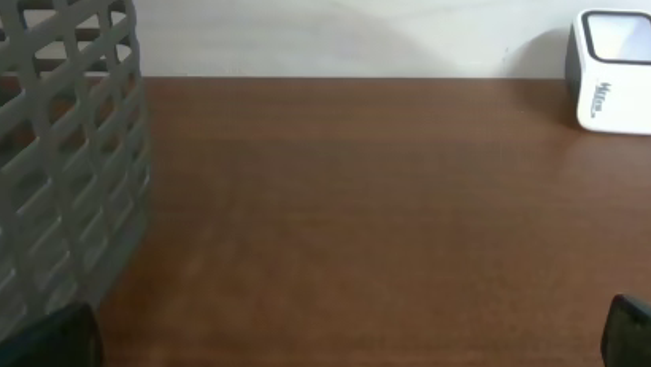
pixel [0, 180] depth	8 inches.
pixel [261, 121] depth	21 inches.
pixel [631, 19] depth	20 inches.
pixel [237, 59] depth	25 inches.
